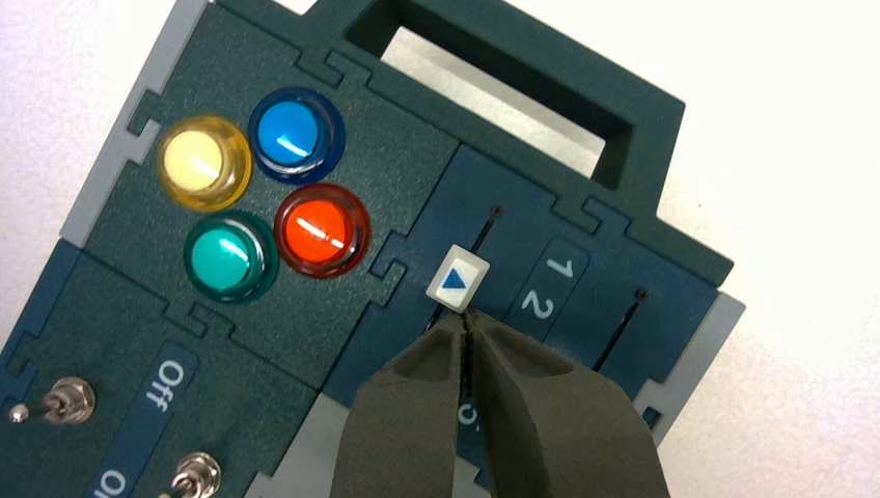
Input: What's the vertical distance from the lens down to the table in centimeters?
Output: ~23.6 centimetres
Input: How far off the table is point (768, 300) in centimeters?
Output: ~0.0 centimetres
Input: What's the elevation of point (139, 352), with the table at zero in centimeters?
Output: ~8.7 centimetres
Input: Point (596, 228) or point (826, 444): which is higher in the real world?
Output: point (596, 228)
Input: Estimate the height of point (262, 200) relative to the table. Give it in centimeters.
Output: ~8.7 centimetres
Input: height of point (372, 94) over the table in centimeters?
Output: ~8.7 centimetres
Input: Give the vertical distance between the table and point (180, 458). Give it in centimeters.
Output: ~8.7 centimetres
